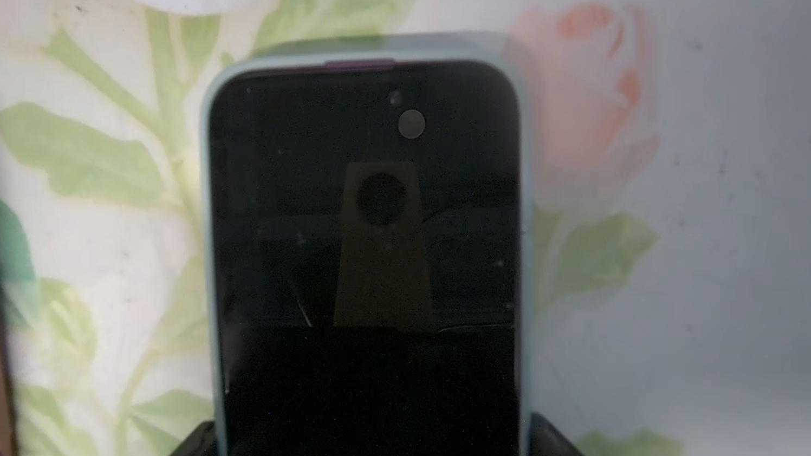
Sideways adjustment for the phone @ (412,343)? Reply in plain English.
To line the gripper up with the phone @ (412,343), it needs to move 0.4 inches right.
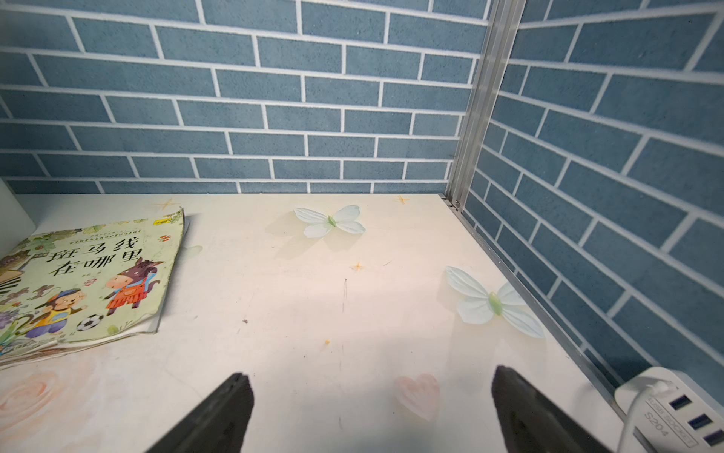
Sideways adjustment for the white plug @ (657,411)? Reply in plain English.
To line the gripper up with the white plug @ (657,411), it needs to move 9.3 inches right.
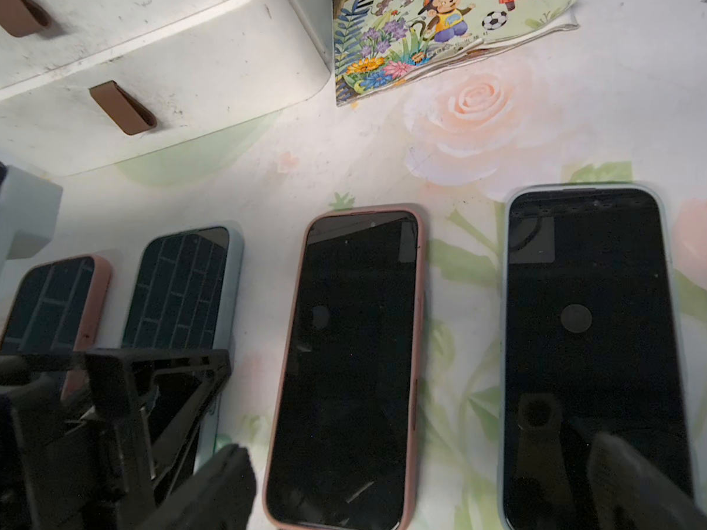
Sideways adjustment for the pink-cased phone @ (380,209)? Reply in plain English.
To line the gripper up with the pink-cased phone @ (380,209), it needs to move 0.8 inches left.
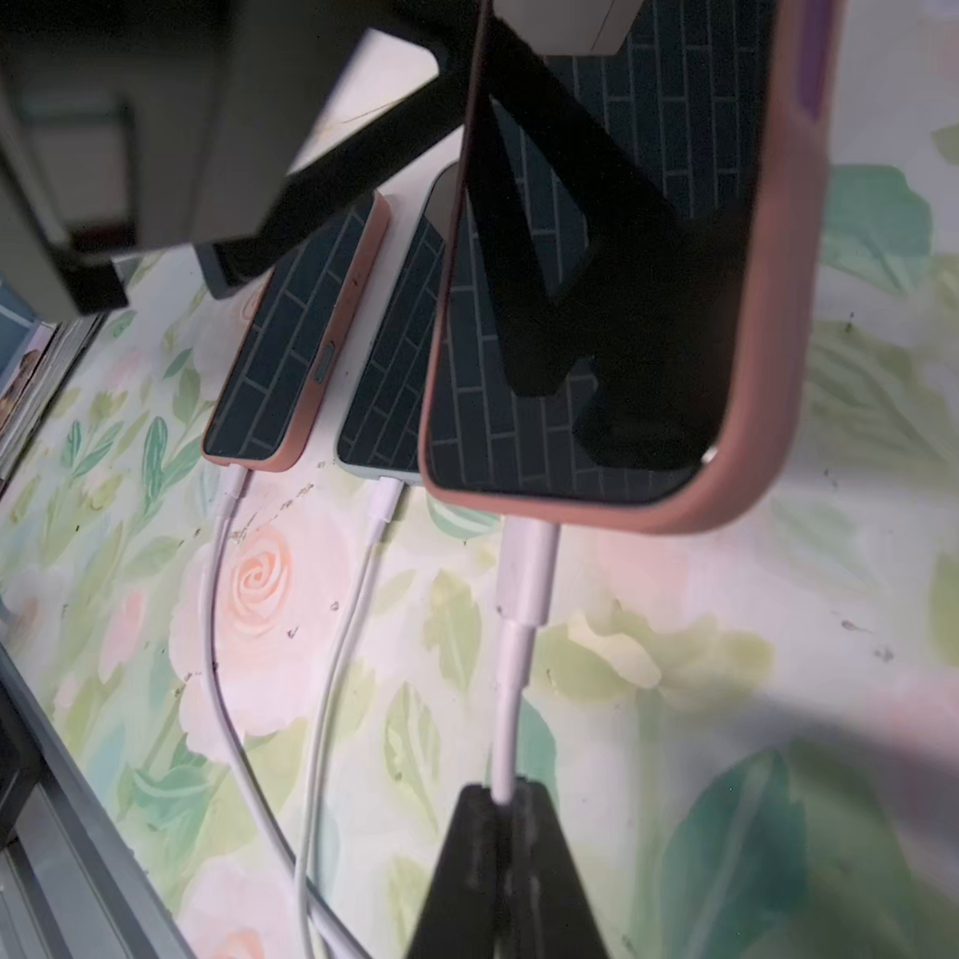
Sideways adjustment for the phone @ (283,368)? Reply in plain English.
To line the gripper up with the phone @ (283,368), it needs to move 4.1 inches left.
